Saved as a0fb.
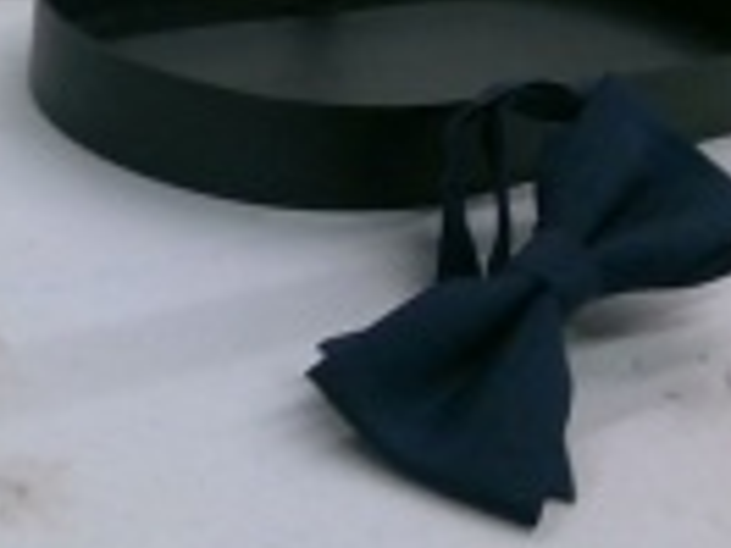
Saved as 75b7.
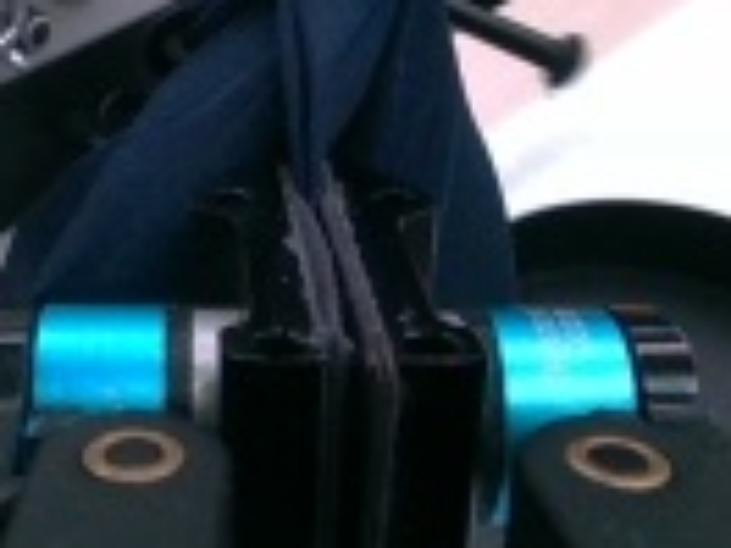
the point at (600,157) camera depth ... 475 mm
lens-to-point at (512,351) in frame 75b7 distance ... 89 mm
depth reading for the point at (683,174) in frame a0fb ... 288 mm
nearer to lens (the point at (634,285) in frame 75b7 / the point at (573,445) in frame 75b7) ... the point at (573,445) in frame 75b7
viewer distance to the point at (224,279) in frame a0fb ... 273 mm
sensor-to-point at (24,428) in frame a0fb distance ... 215 mm
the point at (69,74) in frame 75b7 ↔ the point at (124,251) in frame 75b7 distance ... 69 mm
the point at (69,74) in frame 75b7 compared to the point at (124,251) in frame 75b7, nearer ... the point at (124,251) in frame 75b7
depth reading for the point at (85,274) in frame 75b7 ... 103 mm
